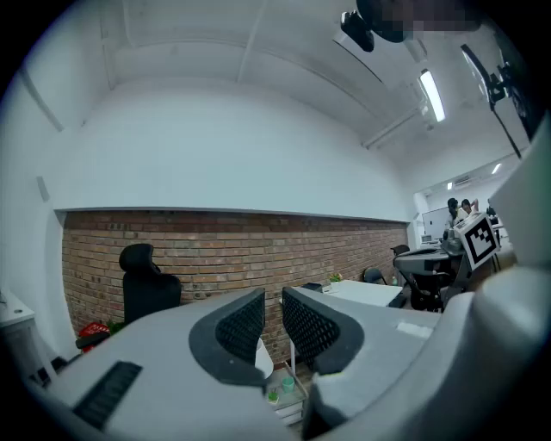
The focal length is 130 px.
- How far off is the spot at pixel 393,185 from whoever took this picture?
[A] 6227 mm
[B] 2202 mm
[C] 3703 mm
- [B] 2202 mm
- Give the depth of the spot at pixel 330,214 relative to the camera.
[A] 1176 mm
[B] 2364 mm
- [A] 1176 mm
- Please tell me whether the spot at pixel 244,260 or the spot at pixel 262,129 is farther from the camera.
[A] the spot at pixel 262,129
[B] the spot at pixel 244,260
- [A] the spot at pixel 262,129
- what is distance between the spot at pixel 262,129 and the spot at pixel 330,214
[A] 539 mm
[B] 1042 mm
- [B] 1042 mm
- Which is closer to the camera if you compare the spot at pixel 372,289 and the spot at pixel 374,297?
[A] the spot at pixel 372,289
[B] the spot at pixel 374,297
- [B] the spot at pixel 374,297
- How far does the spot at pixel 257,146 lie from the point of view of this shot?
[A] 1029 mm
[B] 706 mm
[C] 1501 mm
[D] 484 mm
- [A] 1029 mm
